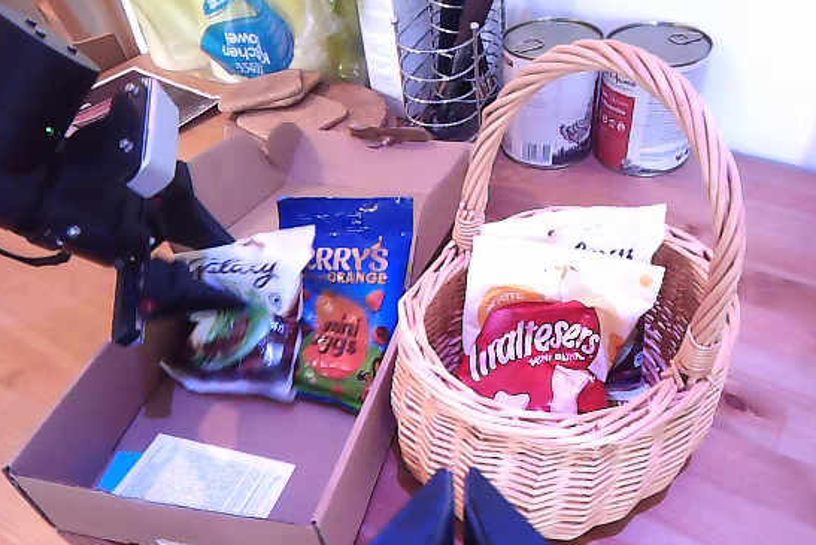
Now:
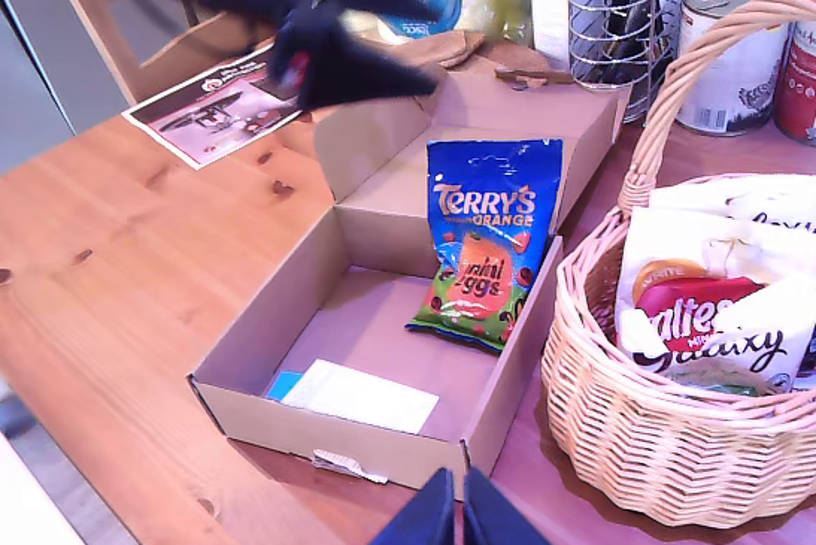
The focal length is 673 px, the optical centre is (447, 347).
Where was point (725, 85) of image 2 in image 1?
[547, 122]
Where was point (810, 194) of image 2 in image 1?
[620, 224]
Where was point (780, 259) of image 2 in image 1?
[604, 284]
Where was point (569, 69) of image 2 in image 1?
[403, 108]
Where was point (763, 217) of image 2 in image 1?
[582, 246]
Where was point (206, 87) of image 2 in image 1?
hidden
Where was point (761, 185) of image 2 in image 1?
[578, 218]
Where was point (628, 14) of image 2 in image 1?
[454, 56]
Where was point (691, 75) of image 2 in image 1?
[504, 119]
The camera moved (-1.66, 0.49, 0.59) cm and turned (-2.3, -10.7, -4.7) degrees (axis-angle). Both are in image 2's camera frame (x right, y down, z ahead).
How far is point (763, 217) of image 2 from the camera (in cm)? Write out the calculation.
Match in image 1: (582, 246)
Lens distortion: small
With the camera's turn undone = (582, 246) rotated by (2.3, 10.7, 4.7) degrees = (731, 229)
Disparity in x = 731 - 763 = -32 px
Pixels from centre = 731 - 447 = 284 px
Depth = (focal length * move right - pixels from centre * move ahead) / disparity = (673 * (-1.66) - 284 * 0.59) / (-32) = (-1117.18 - 167.56) / (-32) = -1284.74 / (-32) = 40.1 cm
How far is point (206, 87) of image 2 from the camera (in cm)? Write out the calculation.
Match in image 1: hidden, so can't triangulate
Depth ≈ 91.2 cm
